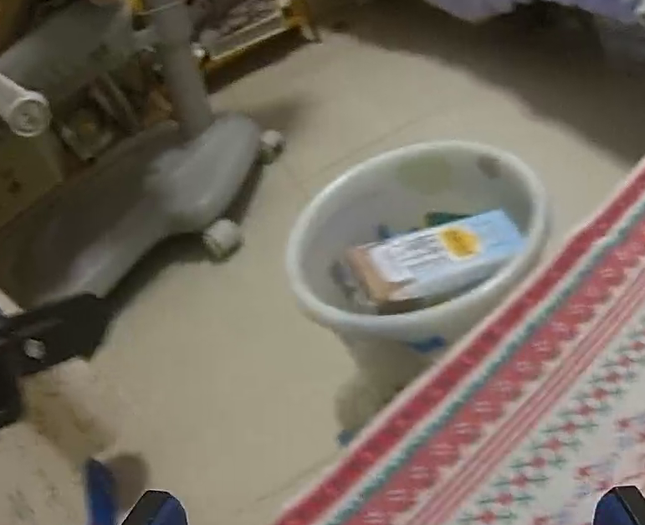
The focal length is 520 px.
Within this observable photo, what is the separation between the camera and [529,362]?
271 mm

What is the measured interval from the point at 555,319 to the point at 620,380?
0.054 metres

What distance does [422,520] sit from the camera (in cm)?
23.3

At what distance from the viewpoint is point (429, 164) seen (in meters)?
0.476

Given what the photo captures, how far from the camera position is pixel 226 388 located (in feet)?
2.792

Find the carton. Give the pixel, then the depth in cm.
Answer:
(440, 254), 38.9 cm

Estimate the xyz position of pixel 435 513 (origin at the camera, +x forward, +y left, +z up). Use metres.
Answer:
(0.233, -0.049, -0.112)

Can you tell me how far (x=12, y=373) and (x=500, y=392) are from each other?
0.220 meters

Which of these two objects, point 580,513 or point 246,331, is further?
point 246,331

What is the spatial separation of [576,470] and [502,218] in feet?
0.762

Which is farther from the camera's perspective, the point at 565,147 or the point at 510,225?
the point at 565,147

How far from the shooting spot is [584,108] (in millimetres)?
977

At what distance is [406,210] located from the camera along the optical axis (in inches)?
19.97

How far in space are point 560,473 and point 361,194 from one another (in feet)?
1.037

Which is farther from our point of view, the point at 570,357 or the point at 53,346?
the point at 570,357

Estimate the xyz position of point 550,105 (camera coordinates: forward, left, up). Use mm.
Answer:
(1029, -442, 321)

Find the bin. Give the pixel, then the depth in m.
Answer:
(508, 195), 0.422 m

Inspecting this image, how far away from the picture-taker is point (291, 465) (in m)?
0.692

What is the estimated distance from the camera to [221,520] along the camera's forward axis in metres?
0.676
